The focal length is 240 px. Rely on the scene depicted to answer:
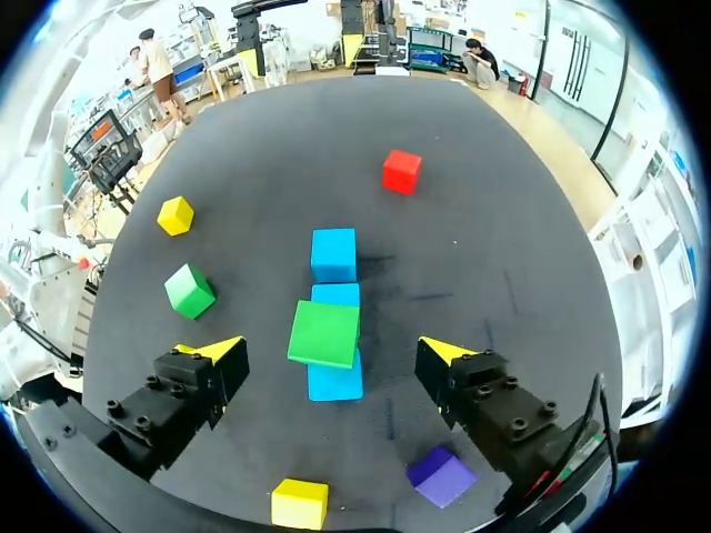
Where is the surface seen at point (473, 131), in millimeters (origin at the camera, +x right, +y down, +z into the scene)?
(207, -197, 281)

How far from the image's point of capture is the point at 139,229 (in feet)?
0.80

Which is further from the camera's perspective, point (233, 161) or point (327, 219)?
point (233, 161)

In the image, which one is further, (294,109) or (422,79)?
(422,79)

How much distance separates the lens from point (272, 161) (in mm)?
269

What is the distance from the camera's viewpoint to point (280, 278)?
7.37 inches

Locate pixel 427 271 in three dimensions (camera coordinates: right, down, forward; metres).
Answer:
(0.069, 0.010, 0.178)

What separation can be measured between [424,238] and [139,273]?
31.6cm

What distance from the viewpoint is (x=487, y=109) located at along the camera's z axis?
32.9 centimetres

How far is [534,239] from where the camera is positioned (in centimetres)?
18.2

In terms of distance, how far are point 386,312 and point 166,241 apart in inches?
10.03

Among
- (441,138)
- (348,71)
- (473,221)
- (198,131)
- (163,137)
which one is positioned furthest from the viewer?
(348,71)

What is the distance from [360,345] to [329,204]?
0.13 meters

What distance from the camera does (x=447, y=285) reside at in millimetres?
170

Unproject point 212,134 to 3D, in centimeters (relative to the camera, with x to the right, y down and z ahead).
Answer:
(-23.7, -23.1, 34.5)

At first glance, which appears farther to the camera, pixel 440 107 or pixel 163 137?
pixel 163 137

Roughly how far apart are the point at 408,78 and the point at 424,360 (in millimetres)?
581

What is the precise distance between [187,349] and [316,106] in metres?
0.40

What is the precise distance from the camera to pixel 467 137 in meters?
0.27

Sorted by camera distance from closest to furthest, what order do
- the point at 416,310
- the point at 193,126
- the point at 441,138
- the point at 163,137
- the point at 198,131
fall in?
the point at 416,310, the point at 441,138, the point at 198,131, the point at 193,126, the point at 163,137

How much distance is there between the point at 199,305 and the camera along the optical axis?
0.17 m

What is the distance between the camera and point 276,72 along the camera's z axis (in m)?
1.98

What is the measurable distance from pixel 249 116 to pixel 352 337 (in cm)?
44.0
